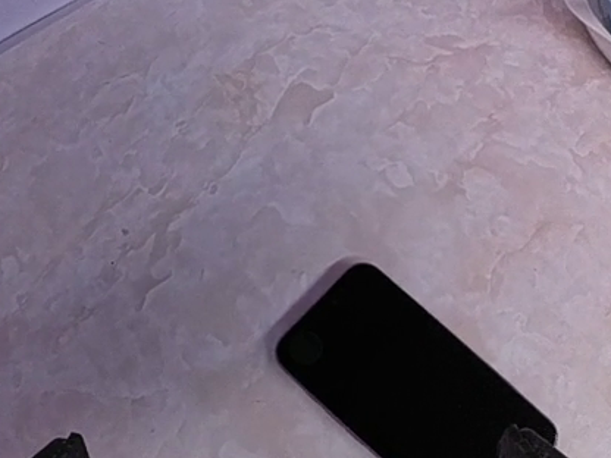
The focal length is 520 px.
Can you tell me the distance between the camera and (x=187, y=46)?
1.133ft

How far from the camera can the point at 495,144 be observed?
0.303 metres

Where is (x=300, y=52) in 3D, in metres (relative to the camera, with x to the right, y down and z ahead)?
(-0.003, -0.119, 0.337)

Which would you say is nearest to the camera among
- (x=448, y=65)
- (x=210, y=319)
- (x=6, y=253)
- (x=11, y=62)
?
(x=210, y=319)

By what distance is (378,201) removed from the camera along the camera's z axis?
0.292m

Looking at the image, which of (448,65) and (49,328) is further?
(448,65)

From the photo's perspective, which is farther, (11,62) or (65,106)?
(11,62)

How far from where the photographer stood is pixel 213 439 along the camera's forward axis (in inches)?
9.74

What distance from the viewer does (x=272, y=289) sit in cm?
27.6

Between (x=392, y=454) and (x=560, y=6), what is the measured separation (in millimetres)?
342

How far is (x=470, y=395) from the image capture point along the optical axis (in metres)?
0.241

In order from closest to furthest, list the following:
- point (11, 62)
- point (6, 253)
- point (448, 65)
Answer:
1. point (6, 253)
2. point (448, 65)
3. point (11, 62)

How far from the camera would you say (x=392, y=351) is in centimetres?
25.2

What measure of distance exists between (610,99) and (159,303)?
12.74 inches

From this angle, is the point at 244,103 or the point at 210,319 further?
the point at 244,103

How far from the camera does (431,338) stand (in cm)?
25.3

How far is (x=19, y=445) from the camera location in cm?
24.7

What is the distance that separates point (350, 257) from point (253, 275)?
0.175ft

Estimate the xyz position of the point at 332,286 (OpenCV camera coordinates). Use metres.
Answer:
(0.014, 0.030, 0.264)

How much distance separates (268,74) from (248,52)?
0.025 m

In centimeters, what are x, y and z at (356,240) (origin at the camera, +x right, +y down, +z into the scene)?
(2.8, 0.6, 28.4)

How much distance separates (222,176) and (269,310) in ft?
0.282

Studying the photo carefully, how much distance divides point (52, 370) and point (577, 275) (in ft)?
0.996
